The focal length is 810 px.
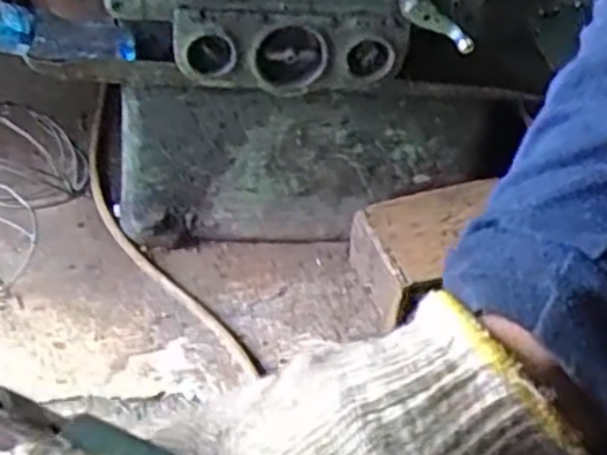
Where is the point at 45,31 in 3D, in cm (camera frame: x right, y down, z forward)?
(-38.1, -28.9, 118.9)

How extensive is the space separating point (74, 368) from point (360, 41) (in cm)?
67.9

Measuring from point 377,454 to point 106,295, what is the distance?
49.61 inches

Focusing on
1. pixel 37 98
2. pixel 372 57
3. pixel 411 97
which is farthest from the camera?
pixel 37 98

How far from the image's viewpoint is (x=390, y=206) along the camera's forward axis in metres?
1.422

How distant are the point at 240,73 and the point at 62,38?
0.276m

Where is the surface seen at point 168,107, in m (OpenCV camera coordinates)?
(-0.224, -0.201, 1.350)

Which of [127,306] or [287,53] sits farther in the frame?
[127,306]

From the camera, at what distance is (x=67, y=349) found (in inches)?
52.05

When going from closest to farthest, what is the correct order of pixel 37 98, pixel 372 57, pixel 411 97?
pixel 372 57, pixel 411 97, pixel 37 98

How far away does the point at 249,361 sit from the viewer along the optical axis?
1.323 m

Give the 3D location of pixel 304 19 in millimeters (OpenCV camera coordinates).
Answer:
(2, -292, 1144)

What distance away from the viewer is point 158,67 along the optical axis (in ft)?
4.165

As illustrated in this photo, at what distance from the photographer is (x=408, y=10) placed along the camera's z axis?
3.675ft

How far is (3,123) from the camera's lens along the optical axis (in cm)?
158.2

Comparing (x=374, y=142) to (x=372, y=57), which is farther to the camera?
(x=374, y=142)

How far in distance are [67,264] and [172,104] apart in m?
0.350

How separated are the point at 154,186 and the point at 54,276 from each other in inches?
9.29

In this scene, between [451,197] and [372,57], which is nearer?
[372,57]

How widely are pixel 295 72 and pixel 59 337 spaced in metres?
0.581

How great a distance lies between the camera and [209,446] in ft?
0.778

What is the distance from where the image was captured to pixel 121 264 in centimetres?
145.3

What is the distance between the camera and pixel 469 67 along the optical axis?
1378 millimetres
